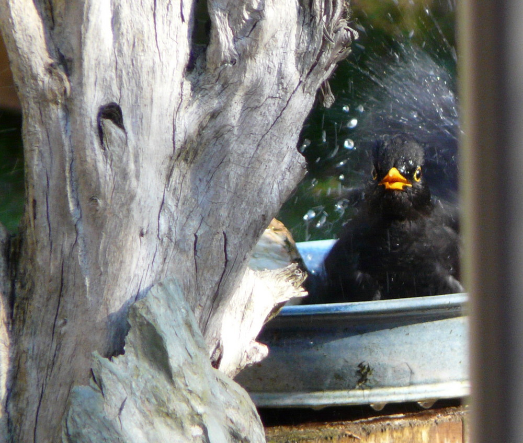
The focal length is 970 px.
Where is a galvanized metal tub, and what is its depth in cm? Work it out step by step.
Location: (363, 353)
Endpoints: (236, 378), (467, 342)
Size in the image = √((467 - 236)² + (378 - 342)²) = 234 px
True size ≈ 13.9 cm
Depth = focal length × true size / size in the image = 970 × 13.9 / 234 = 57.6 cm
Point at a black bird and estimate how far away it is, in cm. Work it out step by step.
Location: (394, 235)
Endpoints: (375, 299), (419, 144)
Size in the image = √((419 - 375)² + (299 - 144)²) = 161 px
True size ≈ 11.1 cm
Depth = focal length × true size / size in the image = 970 × 11.1 / 161 = 66.9 cm
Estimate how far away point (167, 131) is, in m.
0.458
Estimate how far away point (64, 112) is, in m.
0.445
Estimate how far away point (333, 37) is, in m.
0.486
